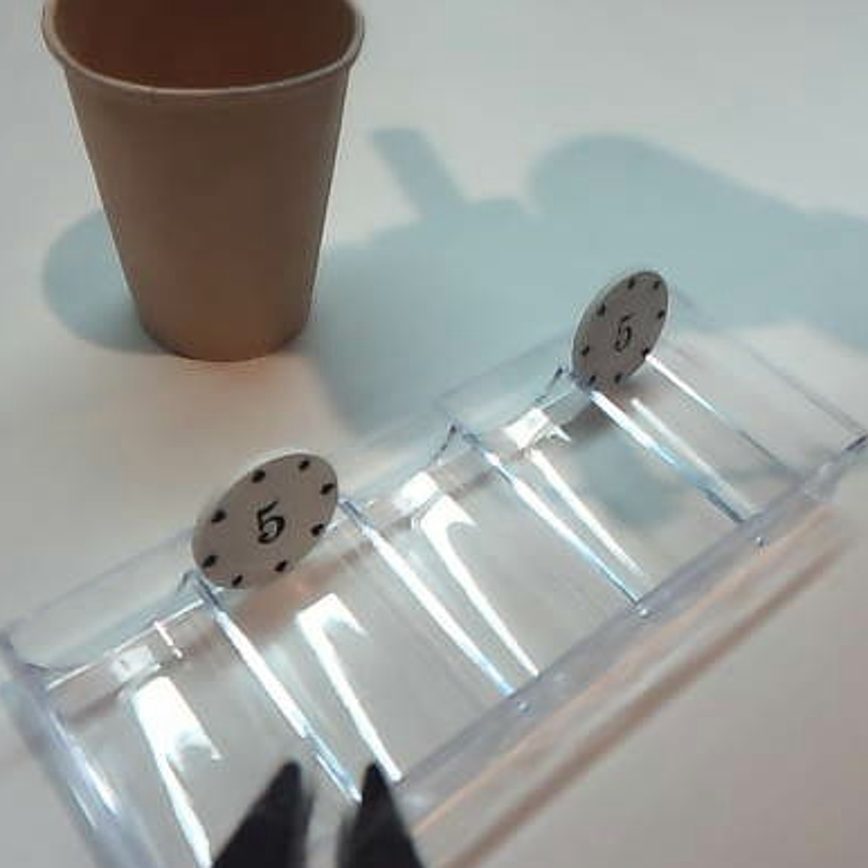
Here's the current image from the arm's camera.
**Question:** How far in the gripper's pointing direction does the cup located at [208, 57] lie beyond the fingertips (cm)?
**Answer:** 23.0 centimetres

**Question:** How far left/right must the TCP travel to sit in line with the cup located at [208, 57] (cm)?
**Answer:** left by 5.4 centimetres

